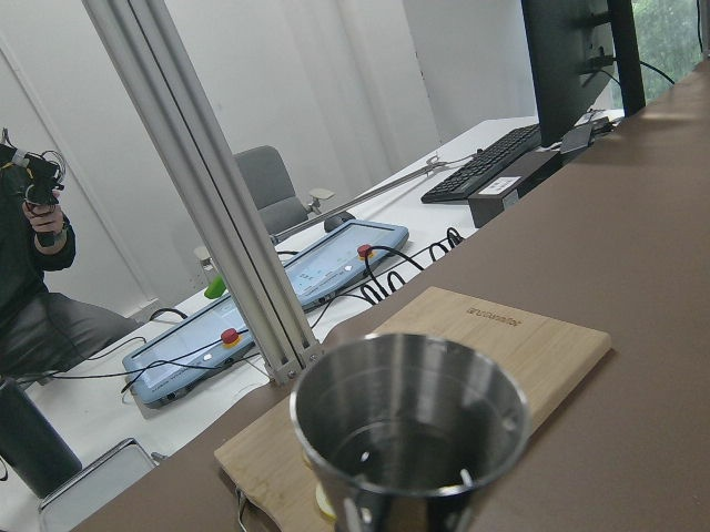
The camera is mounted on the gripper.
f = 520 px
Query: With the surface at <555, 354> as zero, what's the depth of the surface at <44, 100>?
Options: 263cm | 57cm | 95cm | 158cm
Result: 158cm
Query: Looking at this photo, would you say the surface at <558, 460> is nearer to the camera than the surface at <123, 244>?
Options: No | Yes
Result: Yes
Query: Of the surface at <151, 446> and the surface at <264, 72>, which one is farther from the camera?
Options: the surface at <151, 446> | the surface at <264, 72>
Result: the surface at <264, 72>
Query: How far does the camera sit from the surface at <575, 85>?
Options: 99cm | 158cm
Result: 99cm
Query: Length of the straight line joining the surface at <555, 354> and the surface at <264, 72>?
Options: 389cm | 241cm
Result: 241cm
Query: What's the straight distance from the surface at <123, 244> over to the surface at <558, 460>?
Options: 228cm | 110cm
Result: 228cm
